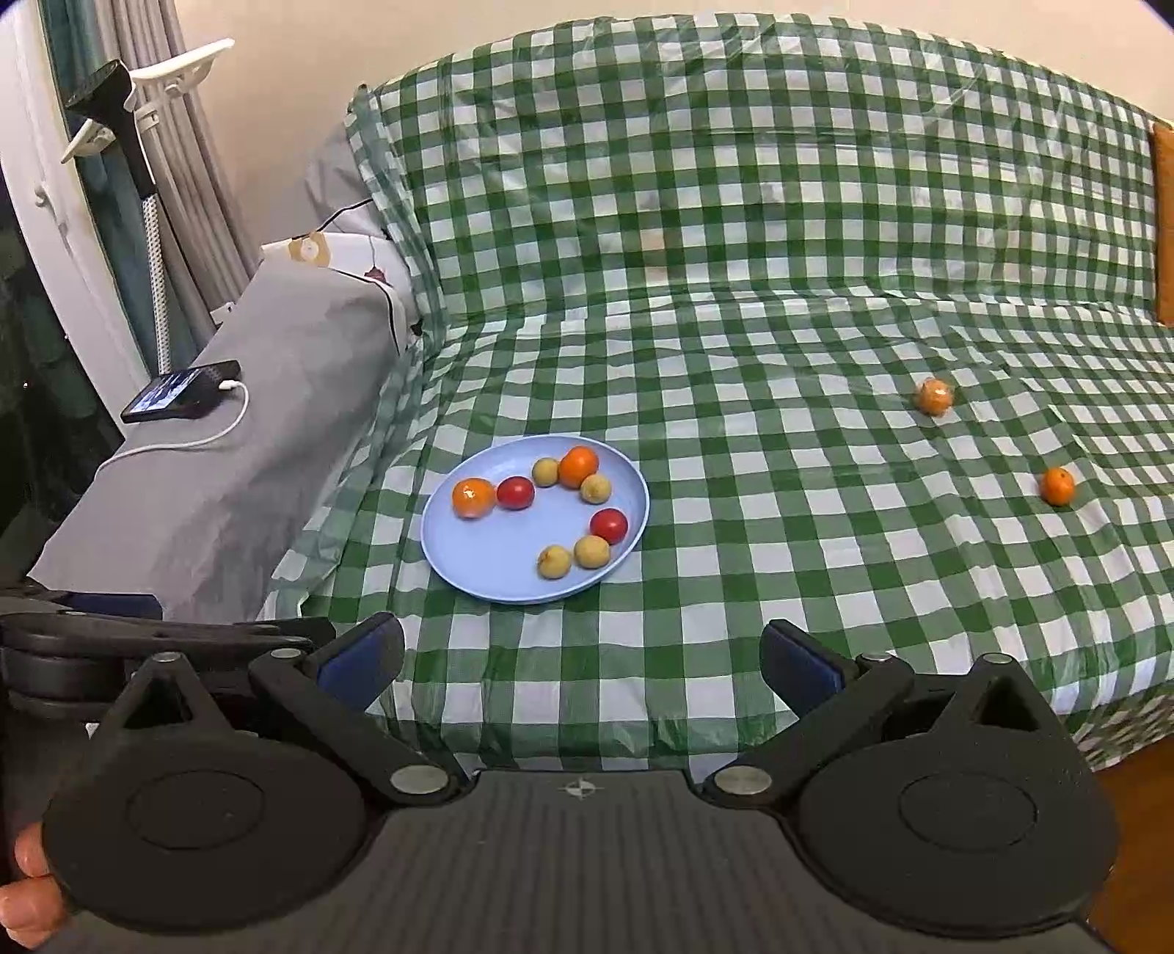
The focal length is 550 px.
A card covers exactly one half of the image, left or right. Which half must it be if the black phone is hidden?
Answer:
left
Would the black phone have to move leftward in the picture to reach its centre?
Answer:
no
